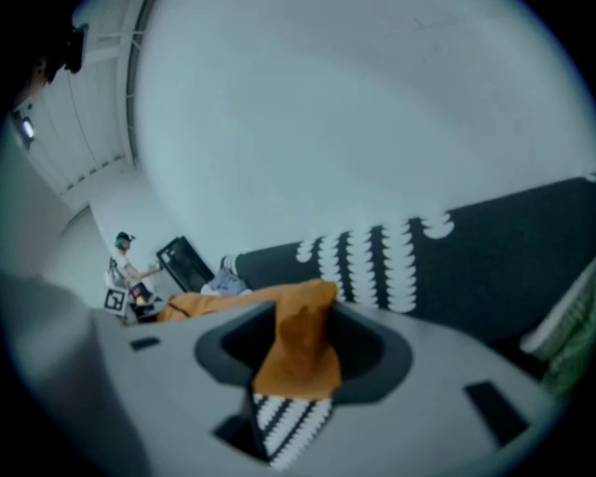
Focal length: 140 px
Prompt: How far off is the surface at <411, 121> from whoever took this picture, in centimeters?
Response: 13.9

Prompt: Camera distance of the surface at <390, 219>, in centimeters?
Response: 23.6

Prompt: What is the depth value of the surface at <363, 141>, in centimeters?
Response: 19.3

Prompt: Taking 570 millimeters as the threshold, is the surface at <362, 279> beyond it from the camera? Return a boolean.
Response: False

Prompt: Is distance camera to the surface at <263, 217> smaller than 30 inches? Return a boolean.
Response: True

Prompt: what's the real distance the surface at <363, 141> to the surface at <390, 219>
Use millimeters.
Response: 146

